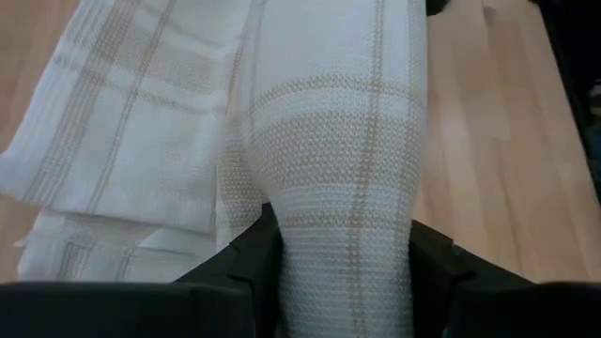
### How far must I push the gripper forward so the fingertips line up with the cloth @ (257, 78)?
1.6cm

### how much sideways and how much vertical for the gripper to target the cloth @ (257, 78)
Left by 2.6cm, up by 5.0cm

